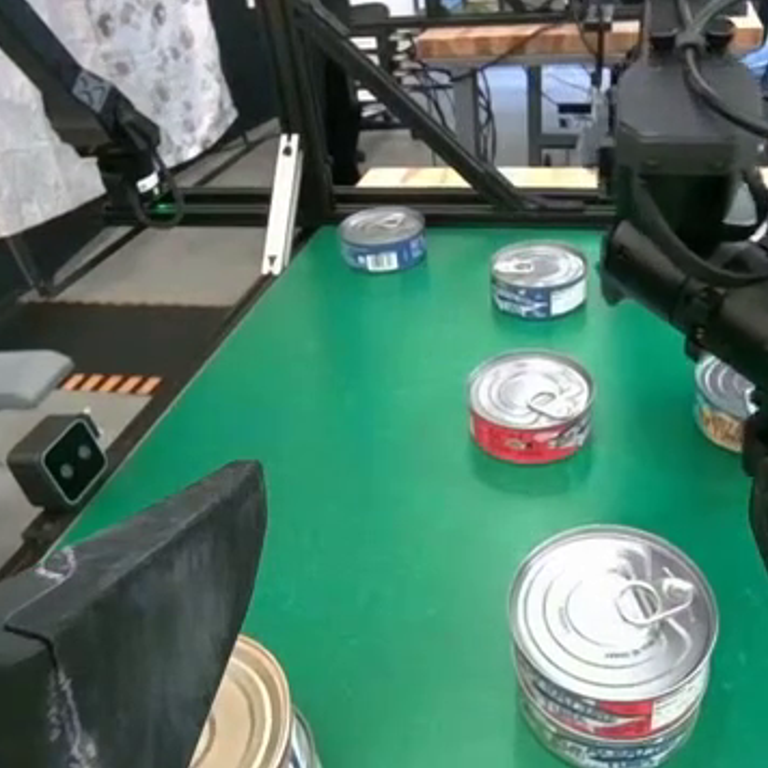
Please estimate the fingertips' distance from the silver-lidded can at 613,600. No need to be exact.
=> Roughly 8 inches
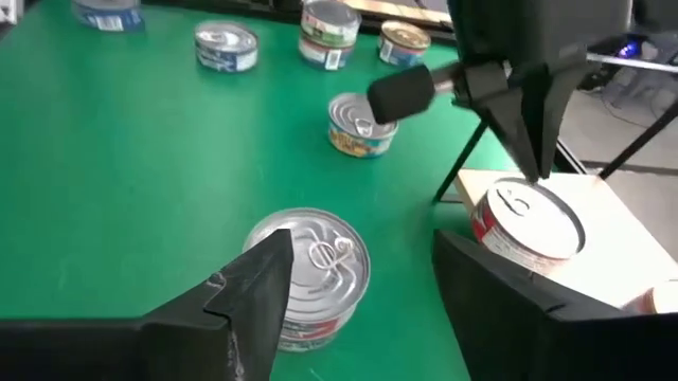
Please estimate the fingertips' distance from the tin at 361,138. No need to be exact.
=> Roughly 11 inches
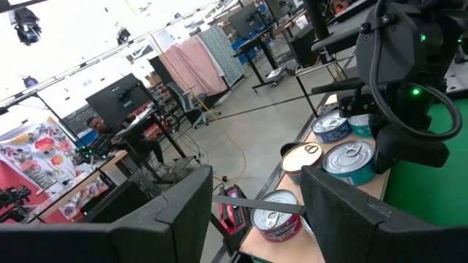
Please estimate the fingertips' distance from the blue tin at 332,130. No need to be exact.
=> Roughly 17 inches
